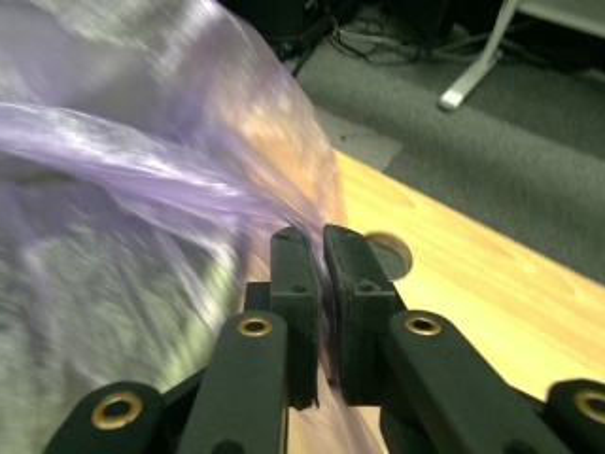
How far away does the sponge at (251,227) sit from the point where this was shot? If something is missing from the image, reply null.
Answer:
null
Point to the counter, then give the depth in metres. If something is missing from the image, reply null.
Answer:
(390,252), 0.35 metres
